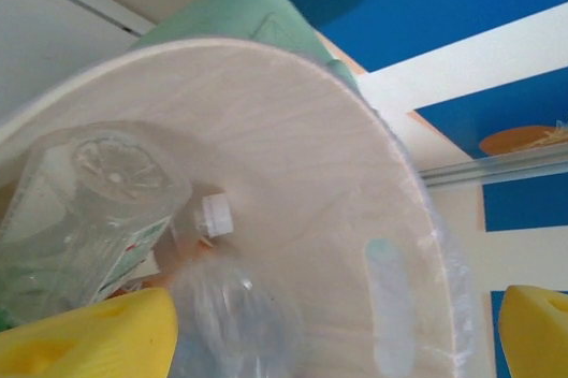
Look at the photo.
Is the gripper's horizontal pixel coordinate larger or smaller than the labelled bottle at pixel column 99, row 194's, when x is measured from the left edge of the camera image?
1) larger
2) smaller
1) larger
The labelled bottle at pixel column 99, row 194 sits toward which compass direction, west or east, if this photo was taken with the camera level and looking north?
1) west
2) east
1) west
